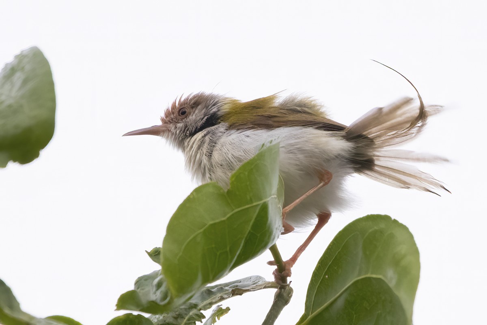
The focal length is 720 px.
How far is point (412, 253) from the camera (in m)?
0.174
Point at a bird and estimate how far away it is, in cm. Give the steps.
Position in the image: (299, 148)
Endpoints: (126, 133), (445, 160)
Apparent span = sqrt((445 - 126)^2 + (160 - 133)^2) = 320 px
Real span: about 11.0 cm
Distance = focal length * real span / apparent span = 720 * 11.0 / 320 = 24.8 cm
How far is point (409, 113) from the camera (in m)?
0.240
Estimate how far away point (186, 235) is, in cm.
15.9
